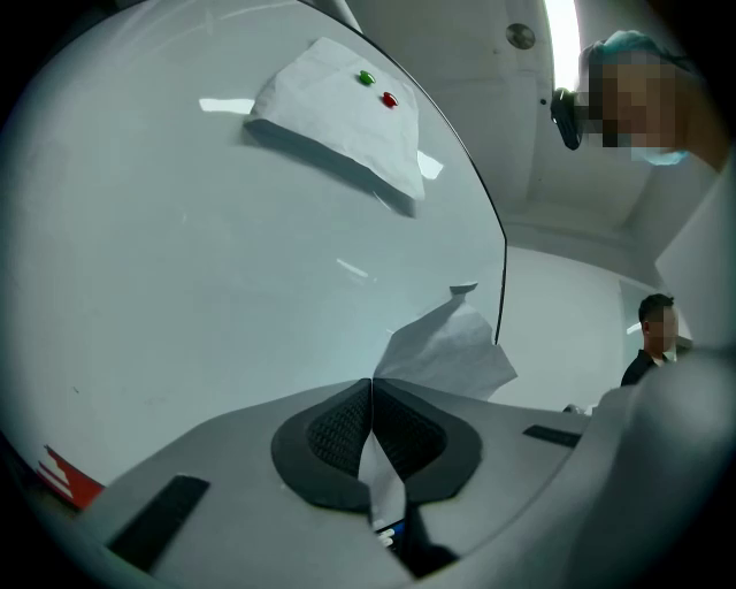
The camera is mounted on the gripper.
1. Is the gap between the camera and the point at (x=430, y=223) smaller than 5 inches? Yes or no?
no
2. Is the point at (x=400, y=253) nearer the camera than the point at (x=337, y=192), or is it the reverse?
the point at (x=337, y=192)
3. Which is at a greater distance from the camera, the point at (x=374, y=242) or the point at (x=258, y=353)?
the point at (x=374, y=242)
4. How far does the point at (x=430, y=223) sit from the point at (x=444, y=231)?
1.5 inches
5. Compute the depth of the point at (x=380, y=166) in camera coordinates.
6.2 inches
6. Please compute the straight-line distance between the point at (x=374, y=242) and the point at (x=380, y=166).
3.3 inches
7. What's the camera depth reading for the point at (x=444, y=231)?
9.7 inches
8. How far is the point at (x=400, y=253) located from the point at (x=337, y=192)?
3.5 inches
